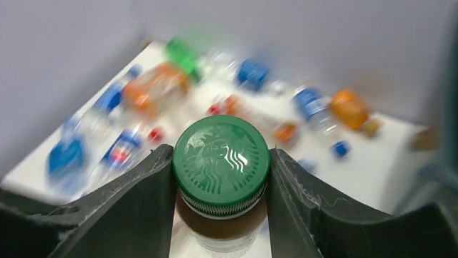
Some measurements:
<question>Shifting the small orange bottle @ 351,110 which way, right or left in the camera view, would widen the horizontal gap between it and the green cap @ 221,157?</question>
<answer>right</answer>
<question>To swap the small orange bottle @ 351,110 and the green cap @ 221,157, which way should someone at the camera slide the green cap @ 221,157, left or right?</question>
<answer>right</answer>
